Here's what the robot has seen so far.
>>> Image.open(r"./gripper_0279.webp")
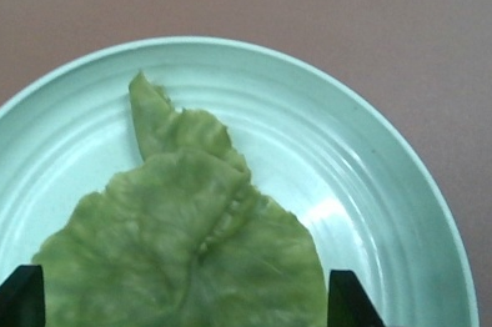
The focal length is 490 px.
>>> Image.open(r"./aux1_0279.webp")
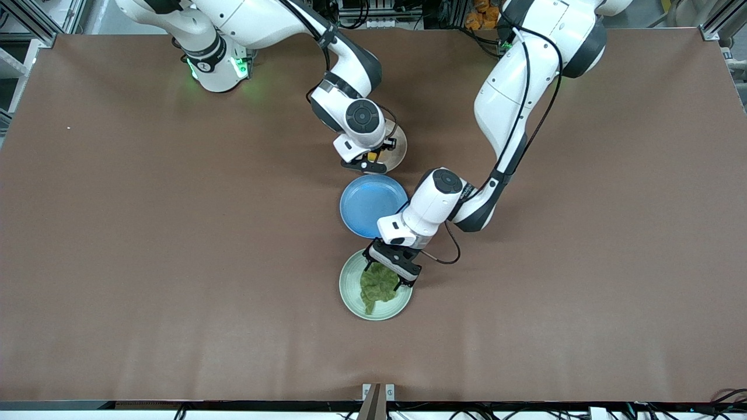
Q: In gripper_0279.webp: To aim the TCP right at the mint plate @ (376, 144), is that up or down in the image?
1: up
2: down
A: 1
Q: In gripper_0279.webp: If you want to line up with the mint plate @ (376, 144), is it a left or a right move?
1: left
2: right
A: 2
